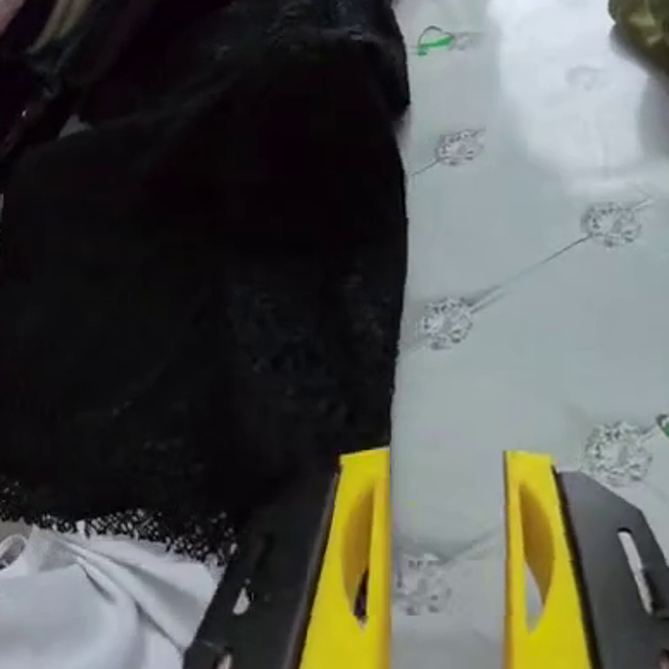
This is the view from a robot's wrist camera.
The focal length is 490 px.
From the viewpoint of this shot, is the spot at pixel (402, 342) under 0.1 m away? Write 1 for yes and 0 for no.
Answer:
0
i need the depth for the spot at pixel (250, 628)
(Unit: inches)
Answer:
2.7 in
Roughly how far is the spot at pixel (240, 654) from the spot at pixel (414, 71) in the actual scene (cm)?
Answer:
44.2 cm
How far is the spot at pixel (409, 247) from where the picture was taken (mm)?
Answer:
316 mm
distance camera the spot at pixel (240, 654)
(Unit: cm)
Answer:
6.5 cm
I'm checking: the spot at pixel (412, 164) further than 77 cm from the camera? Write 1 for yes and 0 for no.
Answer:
0
